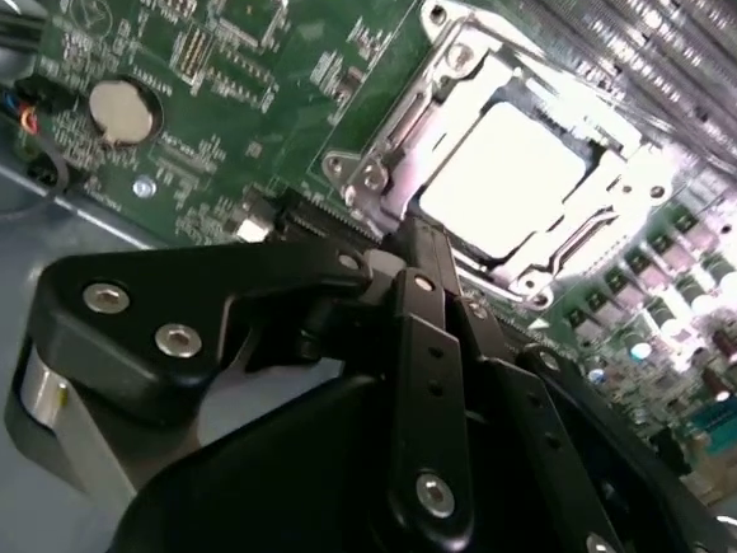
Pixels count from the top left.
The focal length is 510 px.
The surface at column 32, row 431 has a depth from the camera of 81 mm.
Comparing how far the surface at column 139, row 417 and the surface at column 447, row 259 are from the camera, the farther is the surface at column 447, row 259.
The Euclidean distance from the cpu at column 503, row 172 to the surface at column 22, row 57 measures 168 mm.
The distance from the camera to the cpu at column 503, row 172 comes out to 161 mm.
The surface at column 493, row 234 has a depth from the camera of 174 mm.
